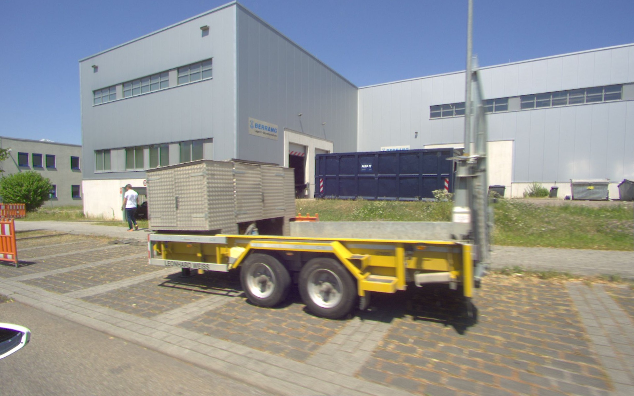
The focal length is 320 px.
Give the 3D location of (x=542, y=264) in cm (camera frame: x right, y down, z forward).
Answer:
(413, 106, 595)

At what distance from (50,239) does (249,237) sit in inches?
433

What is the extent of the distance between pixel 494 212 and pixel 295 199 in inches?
171

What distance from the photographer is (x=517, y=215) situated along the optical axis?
9795 millimetres

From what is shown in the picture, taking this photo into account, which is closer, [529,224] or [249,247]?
[249,247]

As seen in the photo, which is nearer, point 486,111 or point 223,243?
point 486,111

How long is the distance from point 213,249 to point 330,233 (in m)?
2.33

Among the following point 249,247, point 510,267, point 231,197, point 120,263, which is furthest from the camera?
point 120,263

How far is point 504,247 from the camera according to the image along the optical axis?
24.4 ft

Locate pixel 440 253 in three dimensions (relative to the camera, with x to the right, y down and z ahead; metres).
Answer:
(1.33, 0.52, 3.51)

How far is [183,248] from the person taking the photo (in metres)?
5.37

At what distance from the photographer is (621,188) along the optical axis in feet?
77.5

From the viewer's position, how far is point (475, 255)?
3.20 meters

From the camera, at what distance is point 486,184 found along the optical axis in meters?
3.41

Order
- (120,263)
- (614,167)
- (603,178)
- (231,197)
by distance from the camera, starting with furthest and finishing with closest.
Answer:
1. (614,167)
2. (603,178)
3. (120,263)
4. (231,197)

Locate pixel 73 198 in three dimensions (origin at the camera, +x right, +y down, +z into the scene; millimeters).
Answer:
(-30595, -620, 40591)

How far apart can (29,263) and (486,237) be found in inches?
405

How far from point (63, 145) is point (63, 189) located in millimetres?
5188

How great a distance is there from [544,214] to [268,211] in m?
9.07

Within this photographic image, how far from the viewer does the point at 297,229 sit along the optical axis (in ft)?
22.4

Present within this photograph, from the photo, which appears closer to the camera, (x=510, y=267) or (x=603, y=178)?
(x=510, y=267)

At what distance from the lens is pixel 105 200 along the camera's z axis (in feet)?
88.3

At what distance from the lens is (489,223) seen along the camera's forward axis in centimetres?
340
